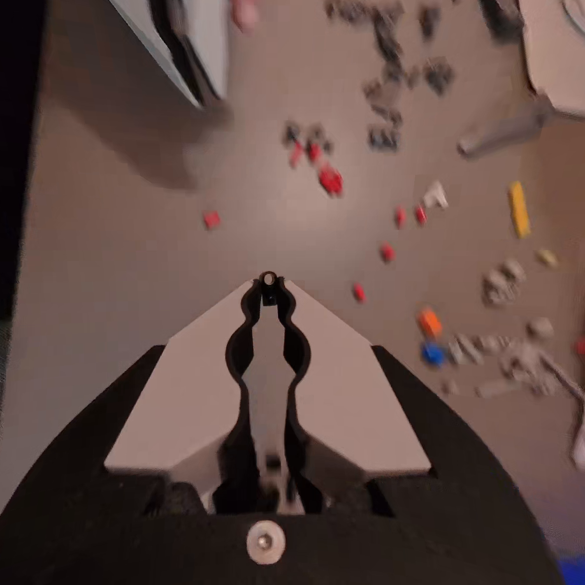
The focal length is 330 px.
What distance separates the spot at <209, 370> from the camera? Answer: 0.083 m from the camera.
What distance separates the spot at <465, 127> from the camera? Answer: 0.293 m from the camera.
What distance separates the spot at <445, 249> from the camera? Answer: 0.264 m from the camera.
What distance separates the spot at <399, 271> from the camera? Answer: 0.251 m from the camera.
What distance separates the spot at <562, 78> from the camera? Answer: 0.324 m from the camera.
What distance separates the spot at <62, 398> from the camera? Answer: 0.183 m from the camera.
